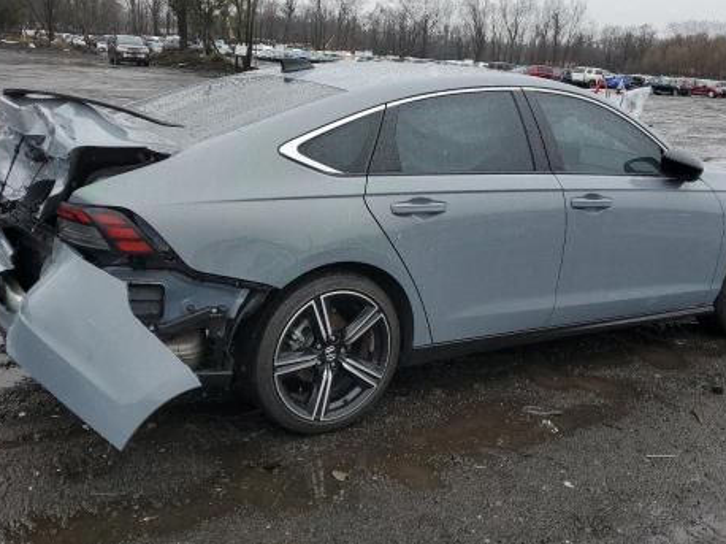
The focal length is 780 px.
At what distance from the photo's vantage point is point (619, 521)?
3049mm

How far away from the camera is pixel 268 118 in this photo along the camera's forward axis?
11.1 feet

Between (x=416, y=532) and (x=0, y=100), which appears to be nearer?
(x=416, y=532)

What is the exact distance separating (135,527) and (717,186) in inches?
147

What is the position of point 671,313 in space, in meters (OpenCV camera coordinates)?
(1.81, 0.24, 4.61)

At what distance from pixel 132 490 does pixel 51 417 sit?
75 cm

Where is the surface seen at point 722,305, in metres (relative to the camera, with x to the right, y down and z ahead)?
(2.23, 0.21, 4.89)

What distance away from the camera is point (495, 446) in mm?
3553

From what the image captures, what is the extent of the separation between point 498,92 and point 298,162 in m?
1.22

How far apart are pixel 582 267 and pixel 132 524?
2495 millimetres

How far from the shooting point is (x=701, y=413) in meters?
4.01

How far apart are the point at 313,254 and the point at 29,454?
142 centimetres

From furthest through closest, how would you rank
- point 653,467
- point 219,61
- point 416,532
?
point 219,61 > point 653,467 > point 416,532

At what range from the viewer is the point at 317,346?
11.2ft

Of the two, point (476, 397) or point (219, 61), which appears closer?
point (476, 397)

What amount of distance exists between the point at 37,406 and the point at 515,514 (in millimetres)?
2198

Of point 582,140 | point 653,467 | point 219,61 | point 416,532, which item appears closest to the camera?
point 416,532

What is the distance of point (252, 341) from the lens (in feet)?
10.6

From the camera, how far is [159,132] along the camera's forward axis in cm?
336

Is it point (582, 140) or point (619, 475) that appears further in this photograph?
point (582, 140)

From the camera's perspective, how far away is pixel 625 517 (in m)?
3.07

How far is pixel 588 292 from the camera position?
4.14m

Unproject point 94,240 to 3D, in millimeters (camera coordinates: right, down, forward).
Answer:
(-1015, -120, 2961)
